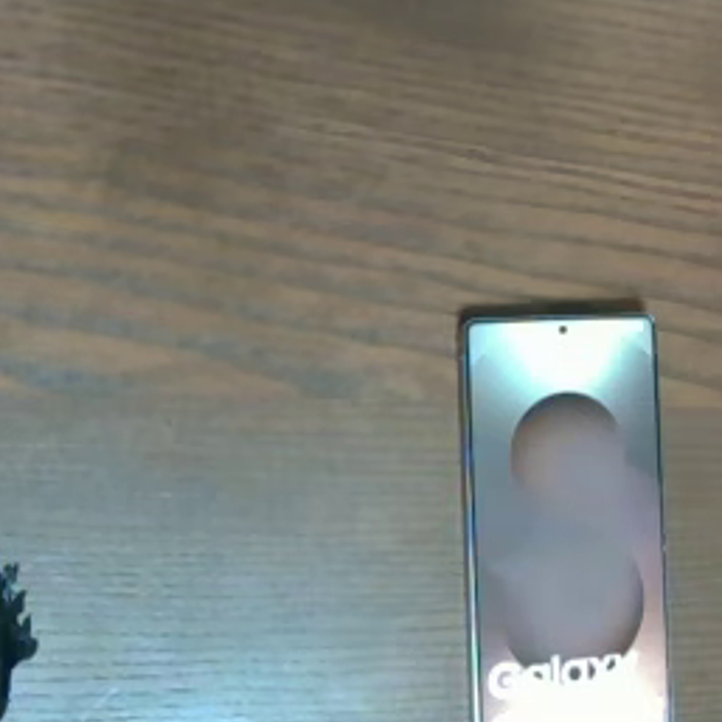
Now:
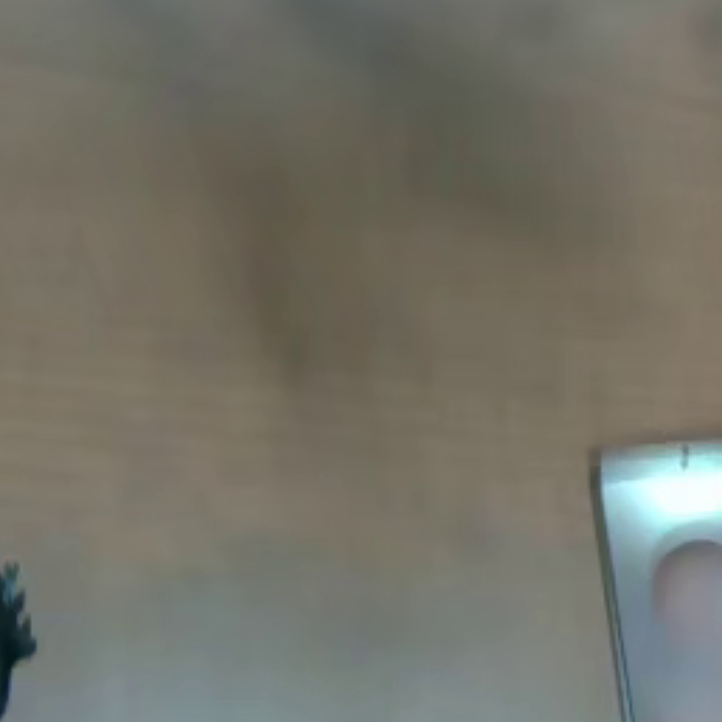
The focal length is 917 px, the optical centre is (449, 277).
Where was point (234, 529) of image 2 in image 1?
[43, 379]
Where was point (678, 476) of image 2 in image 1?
[555, 344]
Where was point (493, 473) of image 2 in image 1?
[352, 329]
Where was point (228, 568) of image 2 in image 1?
[36, 423]
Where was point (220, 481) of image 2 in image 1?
[27, 323]
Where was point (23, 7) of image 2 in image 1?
out of view
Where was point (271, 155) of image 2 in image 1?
out of view
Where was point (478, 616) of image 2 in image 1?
[324, 483]
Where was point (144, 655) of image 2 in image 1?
out of view
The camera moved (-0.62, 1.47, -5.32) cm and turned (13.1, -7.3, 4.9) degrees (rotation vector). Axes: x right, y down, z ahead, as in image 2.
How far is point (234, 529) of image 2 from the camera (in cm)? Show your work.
Match in image 1: (43, 379)
Lens distortion: small
Without the rotation = (43, 379) rotated by (-13.1, 7.3, -4.9) degrees = (177, 621)
Shift in y = 621 - 529 = 92 px
Pixels from centre = 621 - 277 = 344 px
Depth = (focal length * move down - pixels from centre * move ahead) / shift = (917 * 1.47 - 344 * (-5.32)) / 92 = (1347.99 - (-1830.08)) / 92 = 3178.07 / 92 = 34.5 cm
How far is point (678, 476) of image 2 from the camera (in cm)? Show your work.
Match in image 1: (555, 344)
Lens distortion: small
Without the rotation = (555, 344) rotated by (-13.1, 7.3, -4.9) degrees = (699, 551)
Shift in y = 551 - 476 = 75 px
Pixels from centre = 551 - 277 = 274 px
Depth = (focal length * move down - pixels from centre * move ahead) / shift = (917 * 1.47 - 274 * (-5.32)) / 75 = (1347.99 - (-1457.68)) / 75 = 2805.67 / 75 = 37.4 cm
